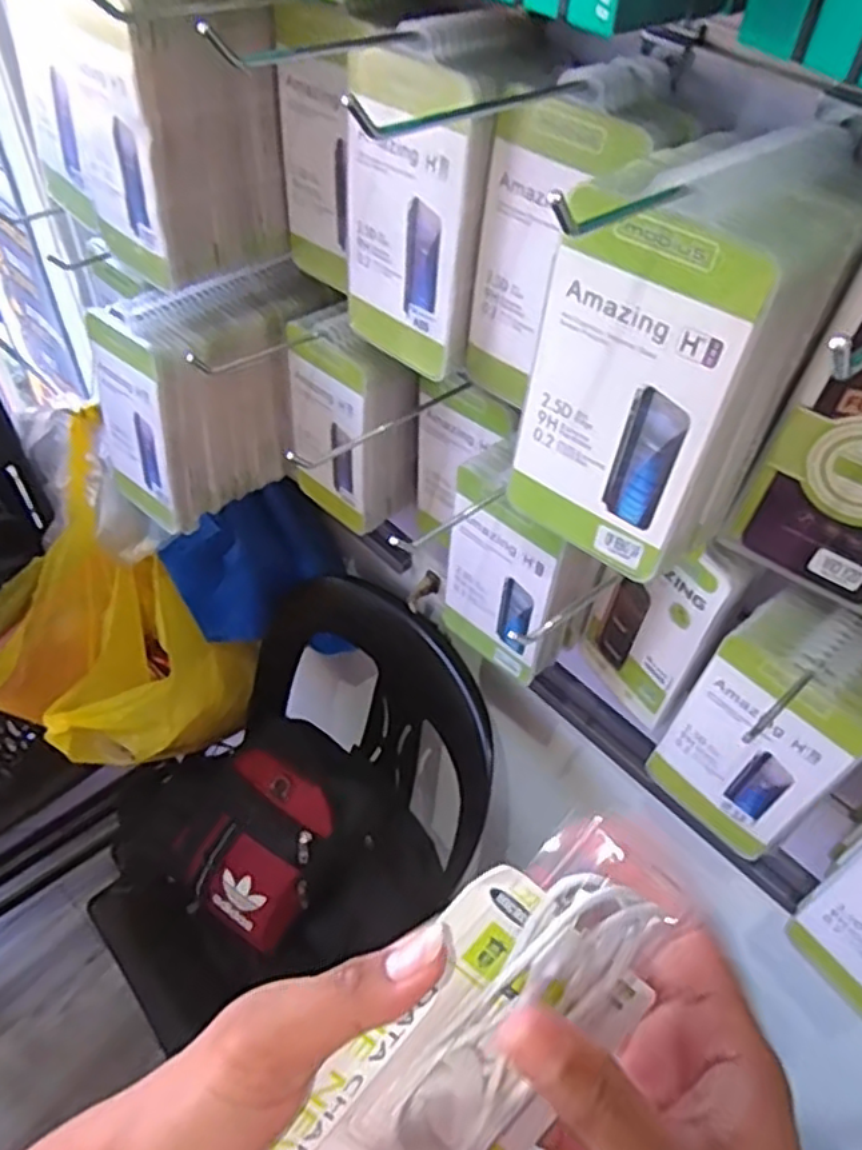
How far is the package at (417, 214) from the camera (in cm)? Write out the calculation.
Edges: (421, 57), (417, 373)
Real size ~ 18.1 cm
Size in pixels = sqrt((421 - 417)**2 + (373 - 57)**2) = 316 px
Focal length ~ 790 px
Distance from the camera = focal length * real size / size in pixels = 790 * 18.1 / 316 = 45.3 cm
